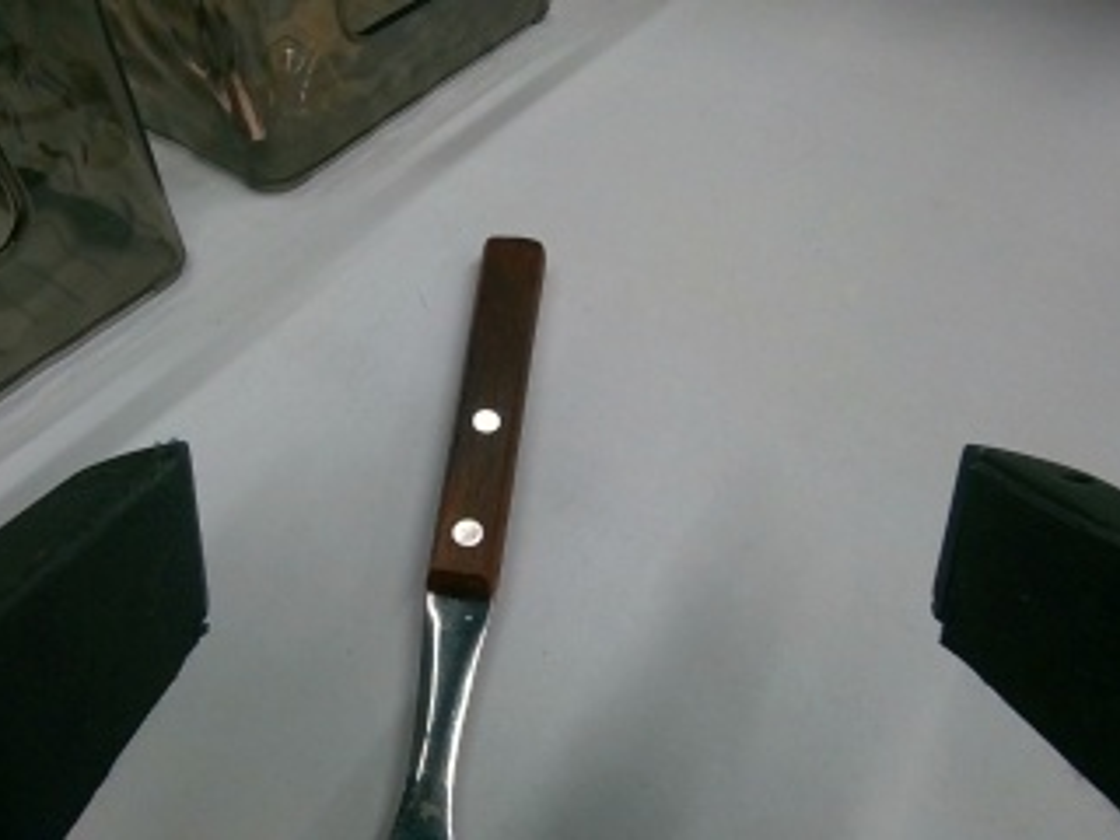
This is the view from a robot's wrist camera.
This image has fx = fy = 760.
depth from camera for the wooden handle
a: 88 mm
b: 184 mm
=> b: 184 mm
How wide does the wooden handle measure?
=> 13 mm
